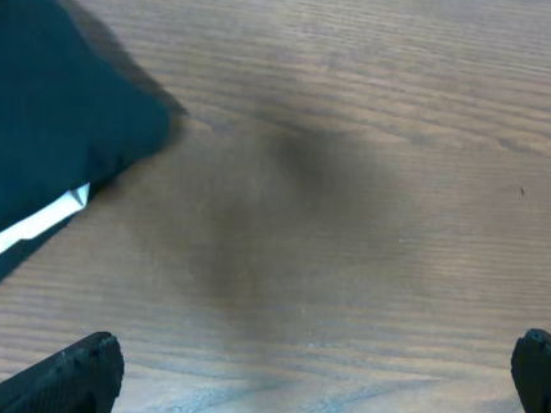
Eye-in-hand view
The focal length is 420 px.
[request] What's the camera depth reading for the point at (385, 349)? Measure in centimetres. Just the number.
[reply] 28.4
[request] Taking depth into account, what's the distance between the point at (385, 349) and the point at (537, 221)? Measure in centimetres. Just the number.
[reply] 16.4
[request] Looking at this photo, what's the depth of the point at (43, 81)? Measure in centimetres. Just the number.
[reply] 23.5
[request] Which is farther from the spot the photo was taken from, the point at (537, 221) or the point at (411, 41)?
[reply] point at (411, 41)
